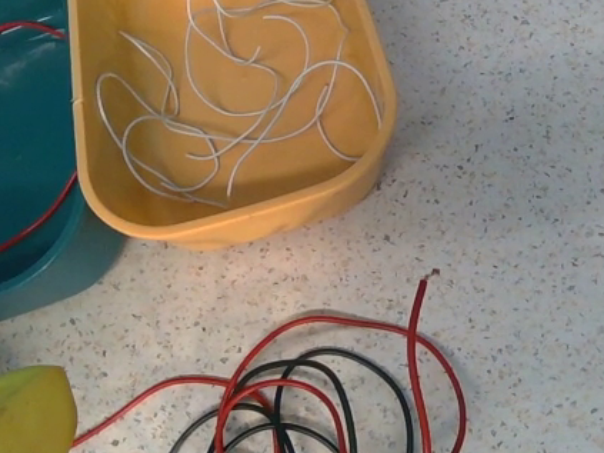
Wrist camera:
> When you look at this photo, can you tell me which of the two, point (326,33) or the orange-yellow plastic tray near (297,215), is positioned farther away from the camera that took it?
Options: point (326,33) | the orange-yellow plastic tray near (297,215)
point (326,33)
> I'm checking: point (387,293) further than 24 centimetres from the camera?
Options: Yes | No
Yes
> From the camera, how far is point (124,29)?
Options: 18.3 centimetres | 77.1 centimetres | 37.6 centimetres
37.6 centimetres
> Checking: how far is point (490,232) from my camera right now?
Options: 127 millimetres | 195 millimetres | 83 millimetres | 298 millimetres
298 millimetres
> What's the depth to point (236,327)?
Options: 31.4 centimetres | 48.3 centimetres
31.4 centimetres
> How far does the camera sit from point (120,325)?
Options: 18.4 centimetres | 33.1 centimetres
33.1 centimetres
